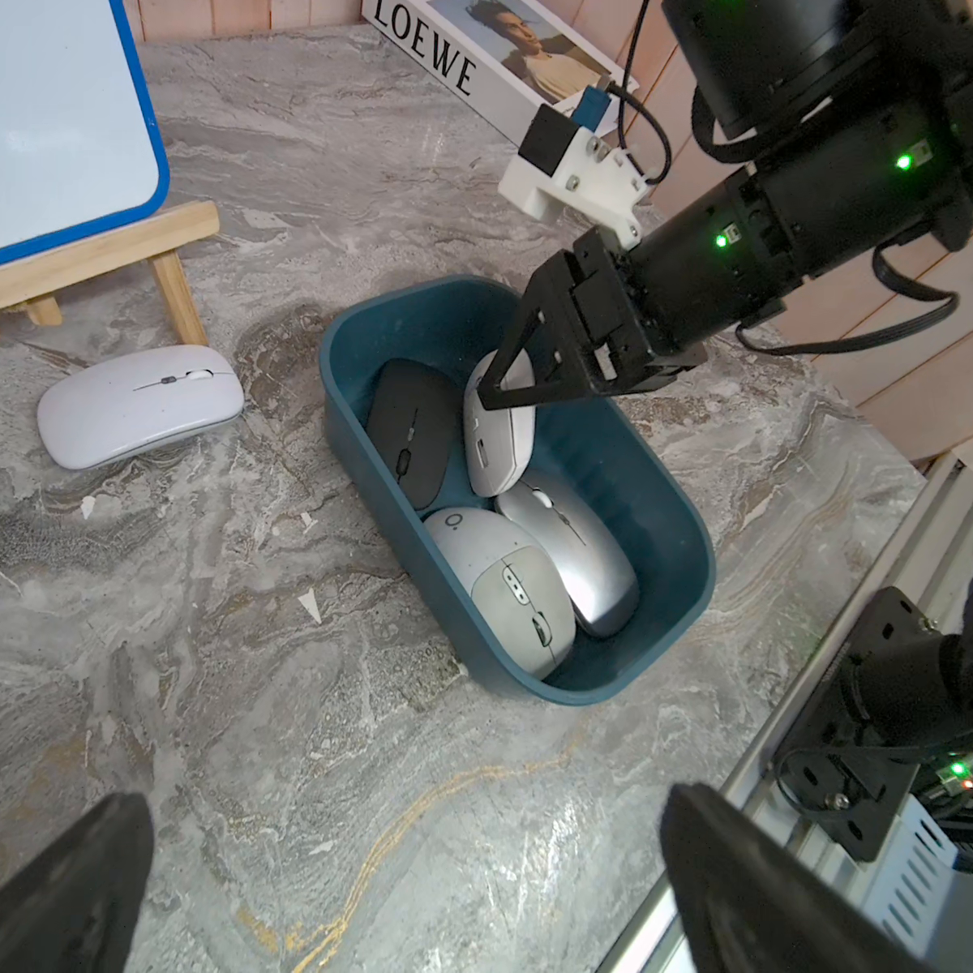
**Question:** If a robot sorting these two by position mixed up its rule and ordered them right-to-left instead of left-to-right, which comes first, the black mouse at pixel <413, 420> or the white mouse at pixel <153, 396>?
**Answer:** the black mouse

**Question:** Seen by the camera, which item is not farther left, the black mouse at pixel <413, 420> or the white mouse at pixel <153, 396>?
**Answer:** the black mouse

